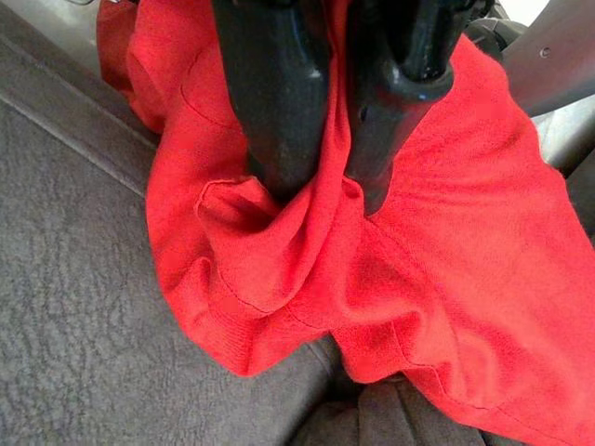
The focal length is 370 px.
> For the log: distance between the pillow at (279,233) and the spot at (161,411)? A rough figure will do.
Approximately 4in.
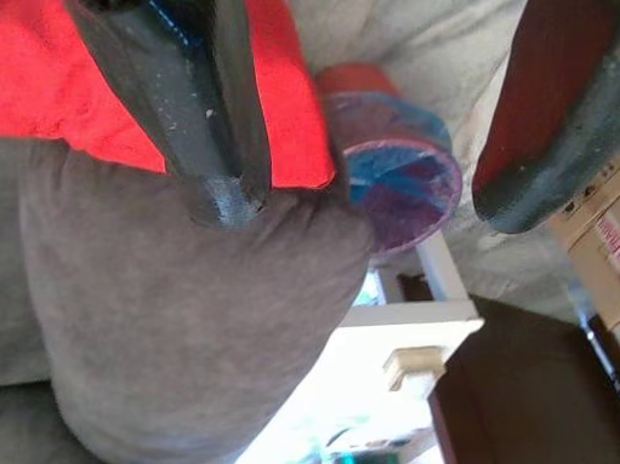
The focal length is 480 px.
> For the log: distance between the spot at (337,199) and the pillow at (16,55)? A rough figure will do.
Approximately 8in.
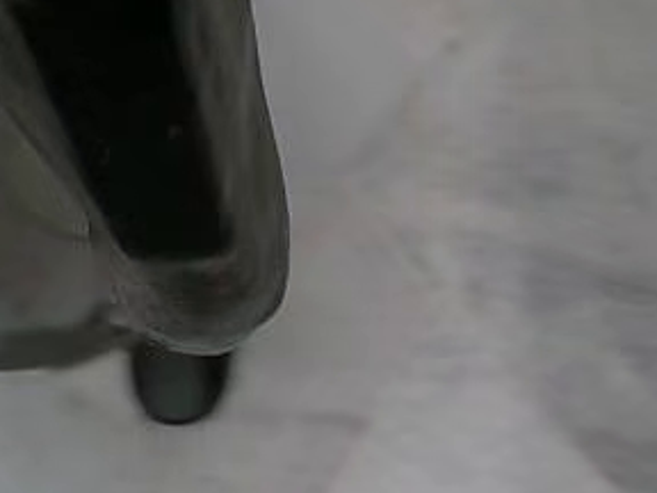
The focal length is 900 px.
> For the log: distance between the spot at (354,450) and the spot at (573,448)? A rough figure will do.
Approximately 6in.
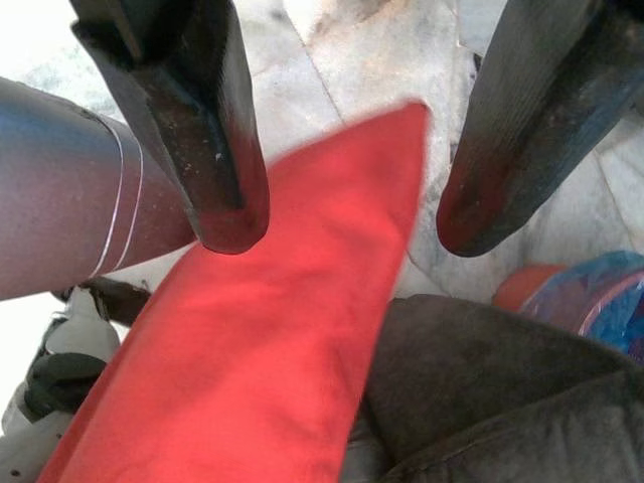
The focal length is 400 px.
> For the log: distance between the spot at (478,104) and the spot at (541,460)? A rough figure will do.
Approximately 10in.
